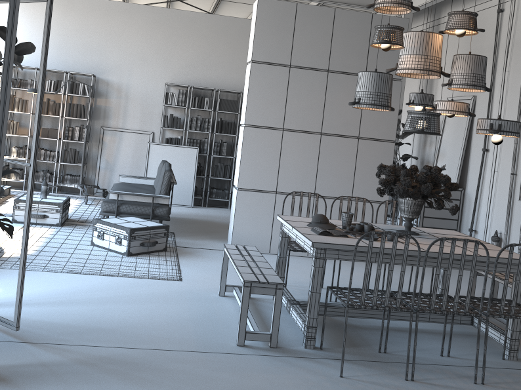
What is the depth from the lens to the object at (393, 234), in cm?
498.7
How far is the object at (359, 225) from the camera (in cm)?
514.0
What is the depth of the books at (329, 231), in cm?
466.2
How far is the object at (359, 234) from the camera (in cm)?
483.1
